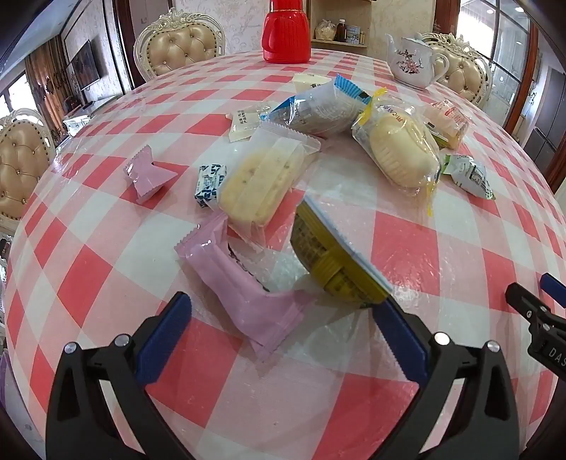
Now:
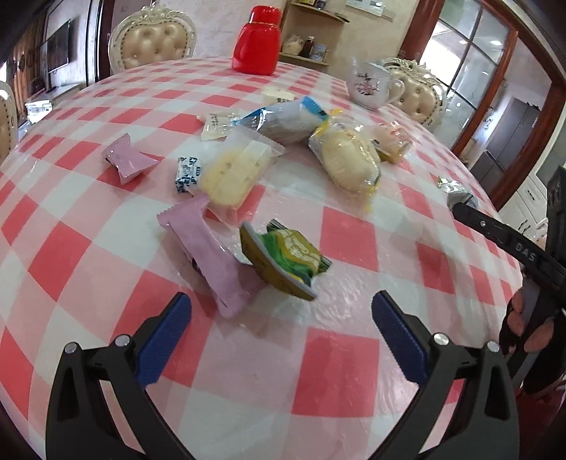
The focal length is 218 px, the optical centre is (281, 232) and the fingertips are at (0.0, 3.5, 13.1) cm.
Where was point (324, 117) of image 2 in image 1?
[366, 100]
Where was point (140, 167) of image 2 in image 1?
[159, 182]
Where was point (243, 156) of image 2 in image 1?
[268, 159]
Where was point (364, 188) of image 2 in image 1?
[424, 184]
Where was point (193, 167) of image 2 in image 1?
[216, 176]
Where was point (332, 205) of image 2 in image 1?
[385, 210]
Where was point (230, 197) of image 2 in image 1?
[254, 211]
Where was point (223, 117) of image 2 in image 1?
[251, 113]
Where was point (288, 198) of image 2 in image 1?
[333, 204]
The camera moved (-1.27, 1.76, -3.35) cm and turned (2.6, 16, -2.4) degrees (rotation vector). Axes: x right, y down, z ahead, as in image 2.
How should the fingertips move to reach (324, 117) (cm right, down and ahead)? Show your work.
Same point in image 1: (366, 100)
Lens distortion: too large to triangulate
Depth ≈ 19.3 cm
Right of the camera ≈ 4.2 cm
Down from the camera ≈ -11.5 cm
From the fingertips = (right, down, depth) - fingertips = (4.2, -11.5, 19.3) - (0.0, 3.5, 13.1) = (4.2, -15.0, 6.2) cm
Between the fingers? no
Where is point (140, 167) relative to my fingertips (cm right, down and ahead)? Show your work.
Same point in image 1: (159, 182)
Lens distortion: too large to triangulate
Depth ≈ 15.1 cm
Right of the camera ≈ -12.0 cm
Down from the camera ≈ -5.6 cm
From the fingertips = (right, down, depth) - fingertips = (-12.0, -5.6, 15.1) - (0.0, 3.5, 13.1) = (-12.0, -9.1, 2.0) cm
Between the fingers? no
